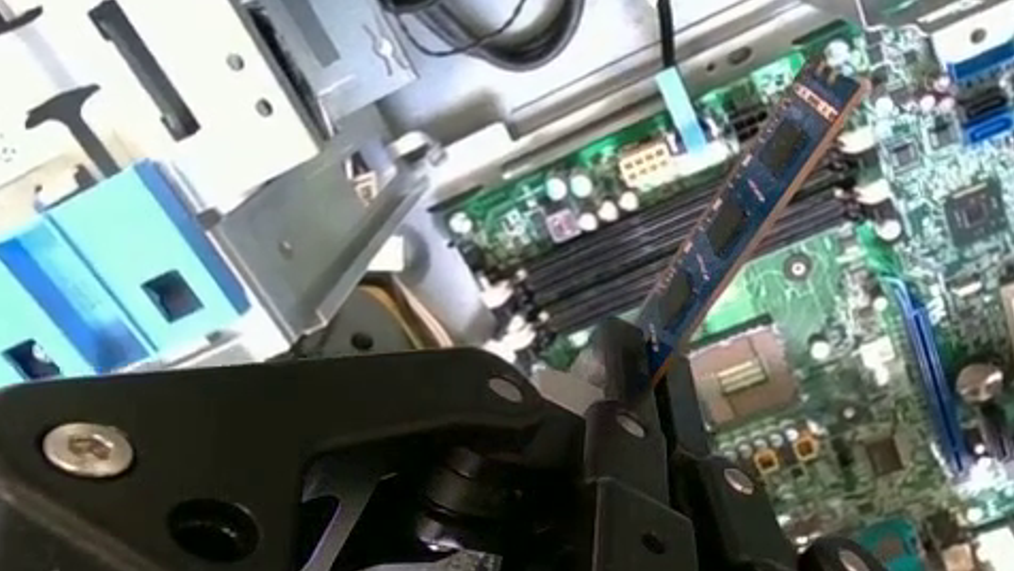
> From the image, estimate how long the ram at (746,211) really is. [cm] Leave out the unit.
5.4
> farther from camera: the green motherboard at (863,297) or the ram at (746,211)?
green motherboard
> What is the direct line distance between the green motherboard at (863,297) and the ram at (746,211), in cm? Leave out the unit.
23.0
